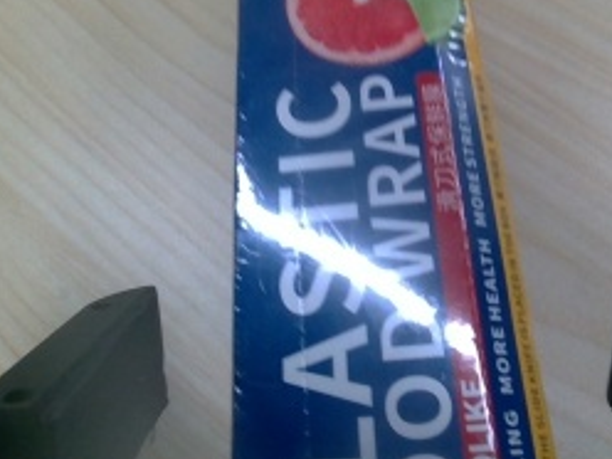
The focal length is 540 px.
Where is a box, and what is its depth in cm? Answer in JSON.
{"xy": [371, 289], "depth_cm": 8.9}
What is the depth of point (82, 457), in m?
0.069
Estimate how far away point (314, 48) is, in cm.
10.5
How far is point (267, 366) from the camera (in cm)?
8.6
